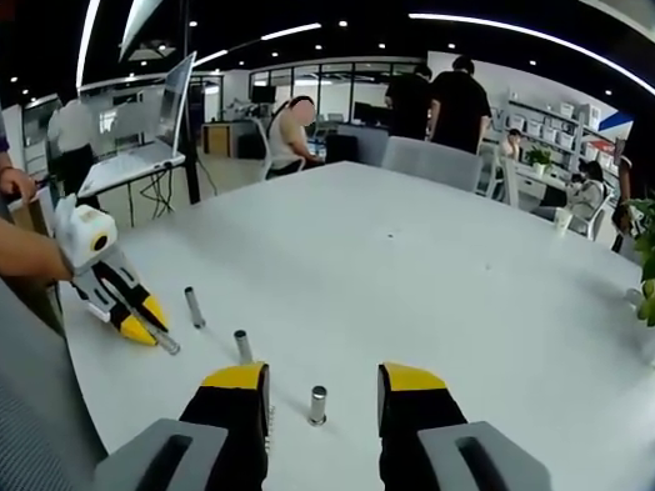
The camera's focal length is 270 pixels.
### Could you tell me how far apart pixel [401, 141] and pixel [239, 301] really are (meters)?
1.088 meters.

### Which is closer to the camera if you compare pixel [401, 141] and pixel [500, 366]?
Pixel [500, 366].

### Distance from pixel [500, 366] to pixel [109, 336] (meters)?
0.513 meters.

### What is the depth separation between pixel [109, 336] and pixel [186, 60], the farther of the two (meters)?
0.194 meters.

